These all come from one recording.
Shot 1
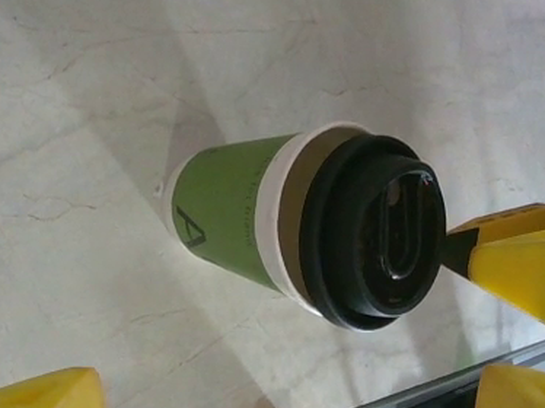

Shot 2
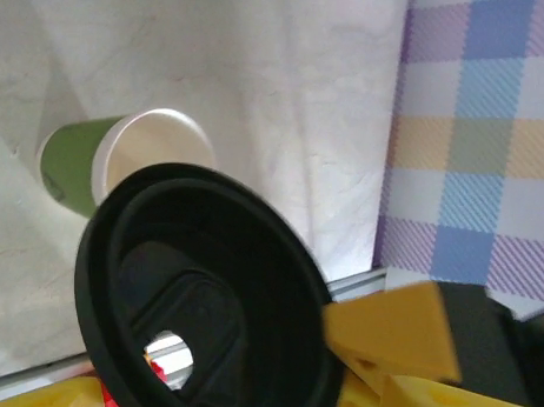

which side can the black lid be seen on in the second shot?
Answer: Left.
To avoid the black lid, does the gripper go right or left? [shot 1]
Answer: Left.
